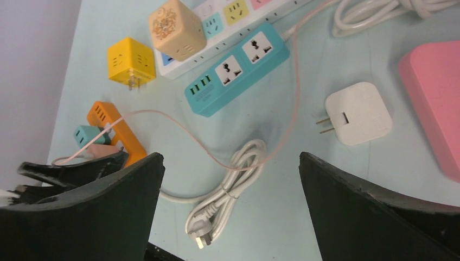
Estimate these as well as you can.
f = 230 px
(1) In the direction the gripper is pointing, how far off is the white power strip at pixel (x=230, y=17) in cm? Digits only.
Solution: 25.7
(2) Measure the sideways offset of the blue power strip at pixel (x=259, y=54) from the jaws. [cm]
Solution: right 3.7
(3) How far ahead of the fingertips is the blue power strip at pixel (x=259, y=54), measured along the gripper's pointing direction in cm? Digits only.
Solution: 19.1
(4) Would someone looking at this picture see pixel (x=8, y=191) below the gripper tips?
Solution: yes
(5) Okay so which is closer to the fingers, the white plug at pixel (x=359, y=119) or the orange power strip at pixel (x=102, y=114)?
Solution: white plug
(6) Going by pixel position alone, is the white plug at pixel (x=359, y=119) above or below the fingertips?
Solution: above
